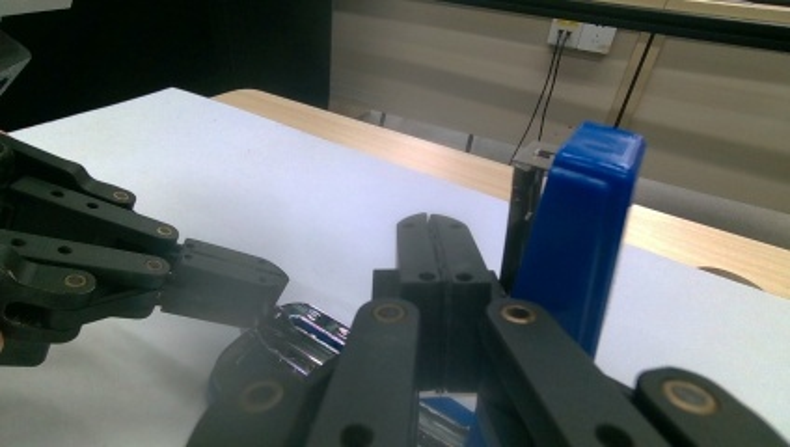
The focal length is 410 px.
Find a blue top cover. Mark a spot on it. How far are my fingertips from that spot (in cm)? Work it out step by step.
Where the fingertips would meet: at (426, 246), depth ~ 11.2 cm
Blue top cover: at (569, 259), depth ~ 7.4 cm
Forward = object depth - fingertip depth = 7.4 - 11.2 = -3.8 cm
Right of the fingertips ~ 2.3 cm
Down from the fingertips ~ 0.0 cm
Straight-line distance = sqrt(forward**2 + right**2 + down**2) = sqrt((-3.8)**2 + 2.3**2 + 0.0**2) = 4.4 cm
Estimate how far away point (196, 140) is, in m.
0.354
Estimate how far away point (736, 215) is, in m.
1.191
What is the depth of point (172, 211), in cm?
26.8
